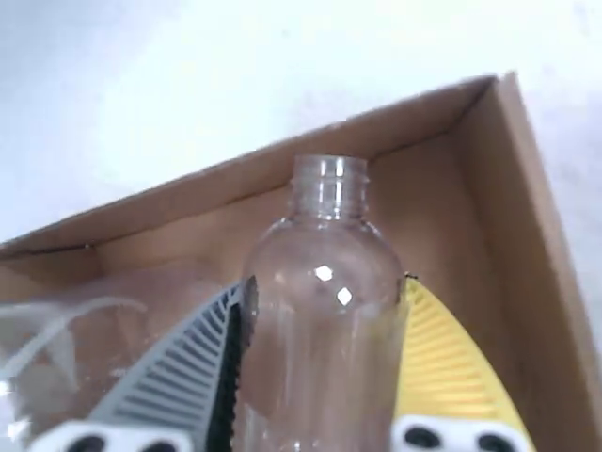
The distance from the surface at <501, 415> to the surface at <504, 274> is 68 millimetres.
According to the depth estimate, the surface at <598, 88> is 133 millimetres from the camera.
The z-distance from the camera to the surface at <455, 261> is 155 millimetres.
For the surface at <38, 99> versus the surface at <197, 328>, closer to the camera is the surface at <197, 328>.
